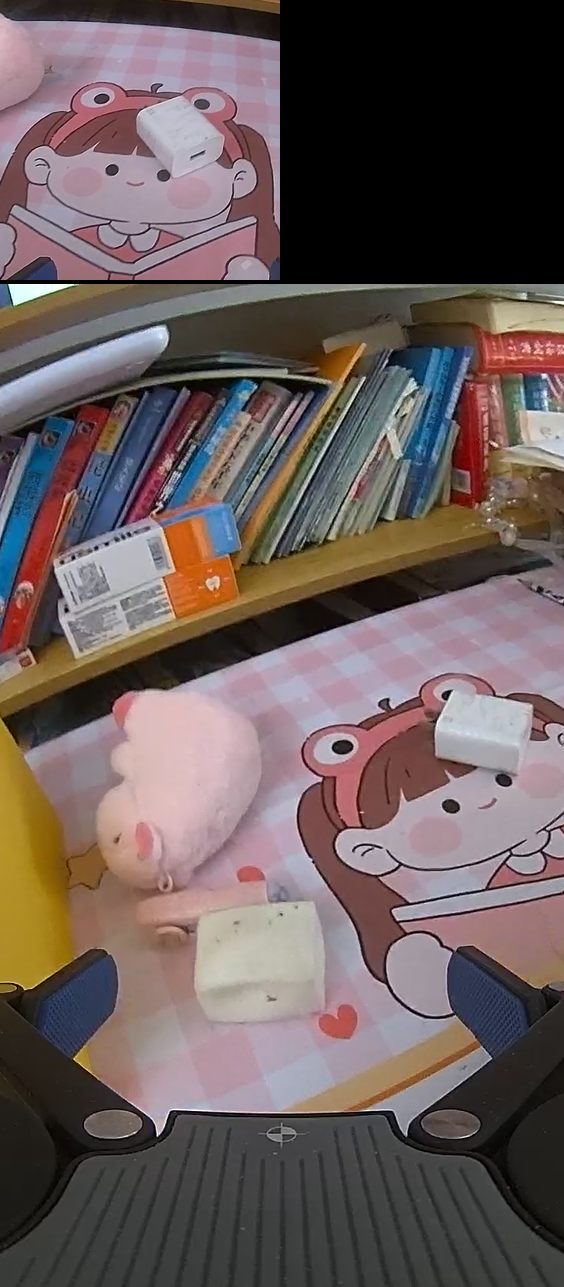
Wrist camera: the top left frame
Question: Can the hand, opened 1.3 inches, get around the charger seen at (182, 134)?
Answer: no

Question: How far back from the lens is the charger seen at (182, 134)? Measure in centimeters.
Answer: 25.7 centimeters

